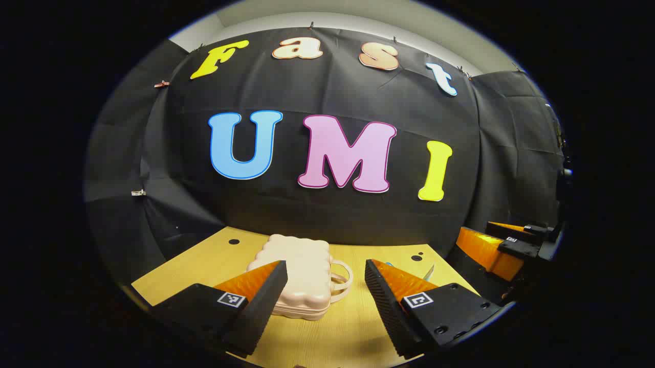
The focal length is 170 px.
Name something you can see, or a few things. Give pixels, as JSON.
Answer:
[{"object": "wooden worktop", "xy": [347, 332]}, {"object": "pale pink suitcase", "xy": [299, 270]}]

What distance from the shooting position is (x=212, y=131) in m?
0.54

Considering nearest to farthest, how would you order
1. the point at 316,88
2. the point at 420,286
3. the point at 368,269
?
1. the point at 420,286
2. the point at 368,269
3. the point at 316,88

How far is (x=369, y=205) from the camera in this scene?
0.64 meters

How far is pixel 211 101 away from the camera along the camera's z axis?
1.664 ft

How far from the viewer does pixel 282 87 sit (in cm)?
51.9

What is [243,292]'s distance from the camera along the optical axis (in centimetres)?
8.0

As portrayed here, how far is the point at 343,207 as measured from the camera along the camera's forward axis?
2.130 feet

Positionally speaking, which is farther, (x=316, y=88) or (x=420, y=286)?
(x=316, y=88)

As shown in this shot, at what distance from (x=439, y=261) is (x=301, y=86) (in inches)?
40.59

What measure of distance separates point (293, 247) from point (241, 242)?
34.0 cm

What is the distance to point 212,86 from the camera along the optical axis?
1.602 feet

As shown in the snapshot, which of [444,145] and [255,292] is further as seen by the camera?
[444,145]

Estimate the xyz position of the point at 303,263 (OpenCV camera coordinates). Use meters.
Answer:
(-0.059, 0.224, 0.382)

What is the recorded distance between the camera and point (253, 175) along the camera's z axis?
59.9cm

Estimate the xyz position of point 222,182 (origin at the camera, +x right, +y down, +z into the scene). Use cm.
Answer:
(-46.0, -2.9, 62.1)

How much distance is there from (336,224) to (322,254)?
0.24 m

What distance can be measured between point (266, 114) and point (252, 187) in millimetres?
338
